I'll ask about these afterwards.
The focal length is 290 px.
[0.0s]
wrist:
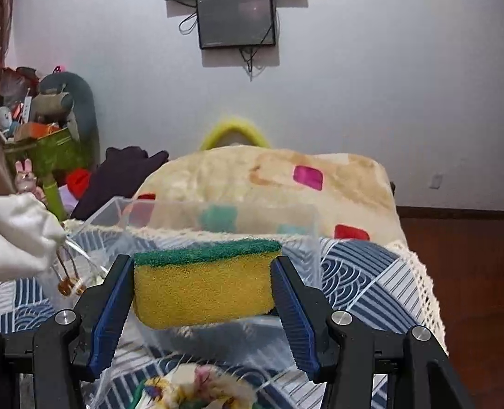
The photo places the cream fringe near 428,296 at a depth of 26 cm.
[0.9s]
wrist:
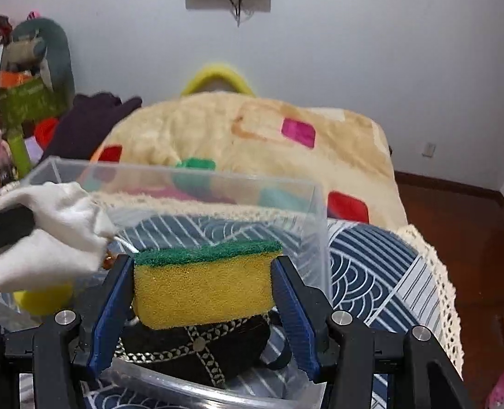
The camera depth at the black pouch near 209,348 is 15 cm.
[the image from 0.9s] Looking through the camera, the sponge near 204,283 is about 11 cm away.
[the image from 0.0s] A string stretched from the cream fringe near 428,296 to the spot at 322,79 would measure 135 cm.
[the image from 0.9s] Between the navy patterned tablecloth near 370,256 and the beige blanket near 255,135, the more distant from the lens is the beige blanket.
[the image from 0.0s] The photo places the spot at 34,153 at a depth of 124 cm.
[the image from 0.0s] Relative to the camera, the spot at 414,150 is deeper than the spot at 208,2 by 31 cm.
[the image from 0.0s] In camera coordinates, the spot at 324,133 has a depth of 152 cm.
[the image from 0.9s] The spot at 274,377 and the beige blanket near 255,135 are 53 cm apart.
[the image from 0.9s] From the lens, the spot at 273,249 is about 13 cm away.
